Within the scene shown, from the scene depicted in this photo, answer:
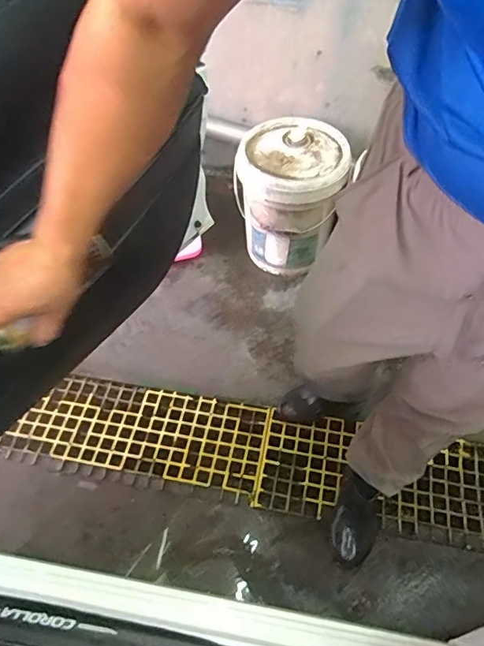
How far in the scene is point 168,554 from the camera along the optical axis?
1010 millimetres

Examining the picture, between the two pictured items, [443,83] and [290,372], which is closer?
[443,83]

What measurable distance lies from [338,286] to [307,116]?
99.2cm

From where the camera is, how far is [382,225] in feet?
1.748

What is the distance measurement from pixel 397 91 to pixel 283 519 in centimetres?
91.1

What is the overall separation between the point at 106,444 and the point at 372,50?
1.260 metres

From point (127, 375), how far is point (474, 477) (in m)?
0.959

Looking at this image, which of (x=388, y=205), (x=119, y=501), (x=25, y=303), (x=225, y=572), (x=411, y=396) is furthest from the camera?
(x=119, y=501)

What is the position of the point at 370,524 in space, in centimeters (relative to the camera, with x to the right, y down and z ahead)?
(30.5, 47.6, 106.4)

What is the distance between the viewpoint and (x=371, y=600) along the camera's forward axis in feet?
3.156

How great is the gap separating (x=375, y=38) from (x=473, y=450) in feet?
3.616

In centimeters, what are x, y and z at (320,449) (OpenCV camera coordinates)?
(20.4, 33.0, 118.6)

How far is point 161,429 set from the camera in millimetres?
1219

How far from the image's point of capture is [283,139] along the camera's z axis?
1.374 m

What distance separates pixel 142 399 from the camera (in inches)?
50.07

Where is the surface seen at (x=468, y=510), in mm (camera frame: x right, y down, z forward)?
(552, 458, 1100)

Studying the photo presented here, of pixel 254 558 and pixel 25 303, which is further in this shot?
pixel 254 558

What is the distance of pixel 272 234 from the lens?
1.412 m

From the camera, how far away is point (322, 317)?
2.085 ft

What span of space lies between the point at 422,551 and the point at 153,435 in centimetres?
71.7

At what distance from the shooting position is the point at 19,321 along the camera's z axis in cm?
48.3

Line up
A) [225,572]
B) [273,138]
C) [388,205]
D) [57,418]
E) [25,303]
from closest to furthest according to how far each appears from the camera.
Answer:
[25,303] < [388,205] < [225,572] < [57,418] < [273,138]

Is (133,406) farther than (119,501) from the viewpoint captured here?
Yes
